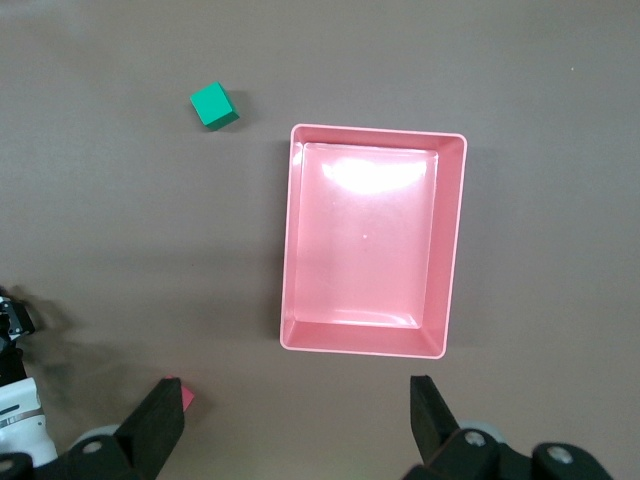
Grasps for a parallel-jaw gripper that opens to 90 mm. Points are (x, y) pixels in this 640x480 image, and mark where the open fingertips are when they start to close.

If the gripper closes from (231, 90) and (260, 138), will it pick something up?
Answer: No

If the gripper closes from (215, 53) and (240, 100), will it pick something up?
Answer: No

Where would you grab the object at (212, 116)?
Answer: [[198, 118], [237, 97]]

